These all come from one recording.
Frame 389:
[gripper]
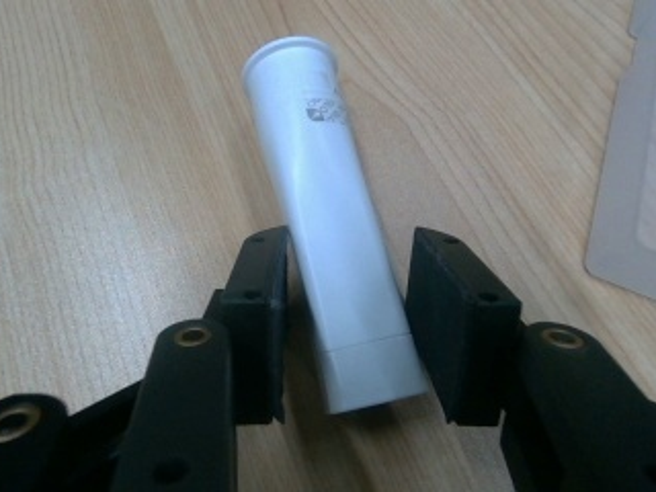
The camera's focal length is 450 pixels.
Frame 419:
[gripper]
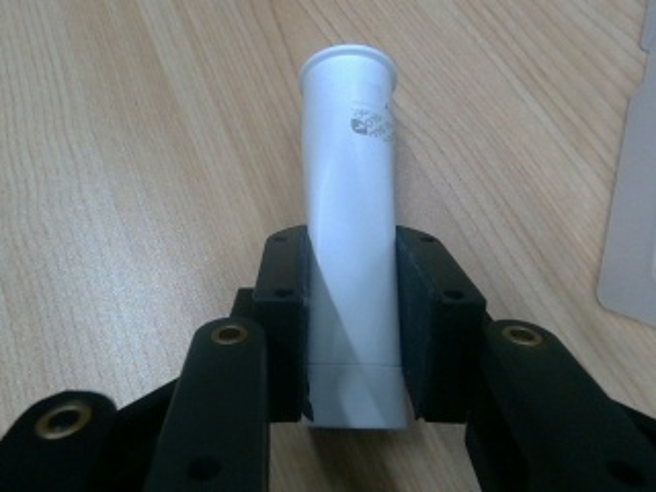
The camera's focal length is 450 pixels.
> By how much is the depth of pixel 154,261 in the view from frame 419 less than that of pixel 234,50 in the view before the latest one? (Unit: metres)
0.029 m
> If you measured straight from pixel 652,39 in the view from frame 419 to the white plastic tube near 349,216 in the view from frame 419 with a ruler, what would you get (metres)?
0.135 m
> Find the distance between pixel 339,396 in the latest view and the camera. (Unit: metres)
0.082 m
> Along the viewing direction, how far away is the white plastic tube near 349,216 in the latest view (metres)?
0.090 m
